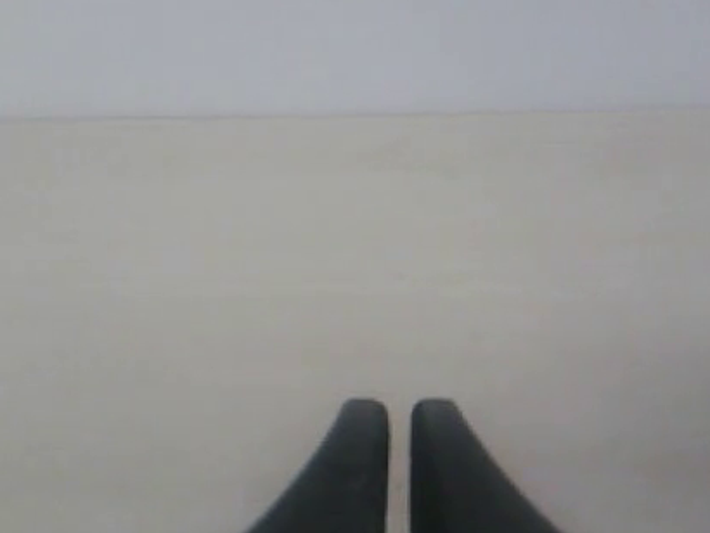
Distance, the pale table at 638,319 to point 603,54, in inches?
11.1 inches
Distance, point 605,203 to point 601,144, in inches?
3.6 inches
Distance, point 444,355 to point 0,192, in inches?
14.6 inches
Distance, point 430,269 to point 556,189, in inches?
5.0 inches
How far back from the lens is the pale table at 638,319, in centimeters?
43.9 centimeters
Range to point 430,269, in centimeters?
49.5 centimeters
